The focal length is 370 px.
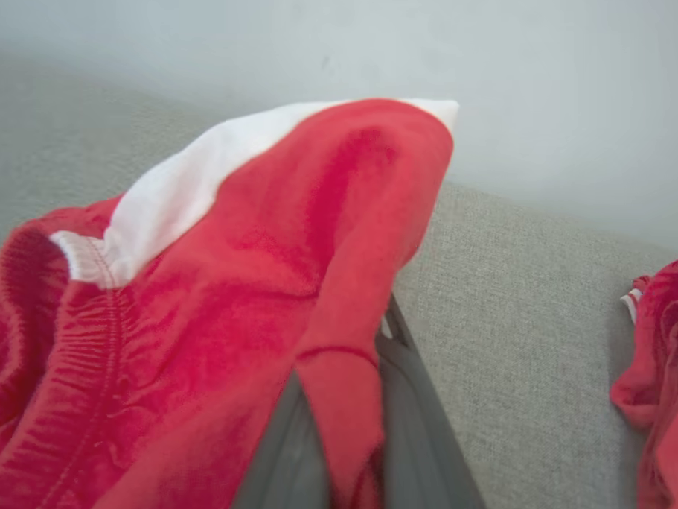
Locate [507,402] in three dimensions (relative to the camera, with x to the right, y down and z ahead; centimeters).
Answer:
(7.3, 6.5, 14.7)

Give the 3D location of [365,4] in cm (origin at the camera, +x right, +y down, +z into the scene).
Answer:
(2.4, -22.1, 33.2)

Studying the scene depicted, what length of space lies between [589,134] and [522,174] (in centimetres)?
7.1

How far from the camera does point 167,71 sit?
45.4cm

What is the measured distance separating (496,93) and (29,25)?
56.7 centimetres

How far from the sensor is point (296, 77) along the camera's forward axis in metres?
0.402

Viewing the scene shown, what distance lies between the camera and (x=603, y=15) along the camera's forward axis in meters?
0.270

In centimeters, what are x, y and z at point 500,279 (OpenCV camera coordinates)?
(9.0, 1.4, 19.3)

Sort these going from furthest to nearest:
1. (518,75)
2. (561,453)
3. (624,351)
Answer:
(518,75), (624,351), (561,453)

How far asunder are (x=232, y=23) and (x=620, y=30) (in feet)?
1.158

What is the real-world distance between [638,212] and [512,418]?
13.63 inches

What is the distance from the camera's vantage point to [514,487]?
0.413 ft

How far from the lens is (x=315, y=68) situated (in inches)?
15.25

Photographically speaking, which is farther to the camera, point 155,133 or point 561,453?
point 155,133

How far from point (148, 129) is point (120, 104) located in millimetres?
47

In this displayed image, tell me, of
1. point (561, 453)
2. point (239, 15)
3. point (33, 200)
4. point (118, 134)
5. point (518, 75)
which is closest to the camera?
point (561, 453)

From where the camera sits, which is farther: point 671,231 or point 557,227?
point 671,231

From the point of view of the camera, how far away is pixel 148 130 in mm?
269

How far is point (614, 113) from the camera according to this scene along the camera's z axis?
1.016ft

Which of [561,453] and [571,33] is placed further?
[571,33]

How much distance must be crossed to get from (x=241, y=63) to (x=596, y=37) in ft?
1.120

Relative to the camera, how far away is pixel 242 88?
1.425ft

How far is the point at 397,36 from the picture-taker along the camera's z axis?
339 millimetres
